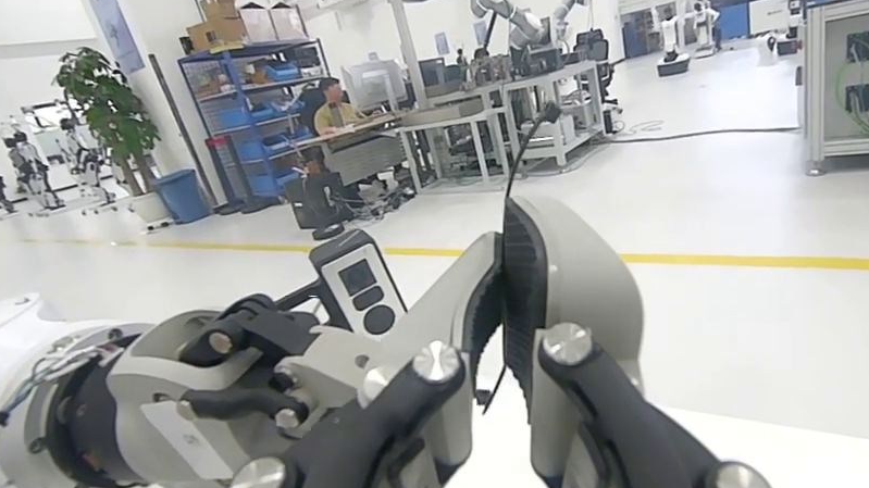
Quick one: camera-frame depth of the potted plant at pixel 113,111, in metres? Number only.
4.17
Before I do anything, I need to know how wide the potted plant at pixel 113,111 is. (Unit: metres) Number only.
0.49
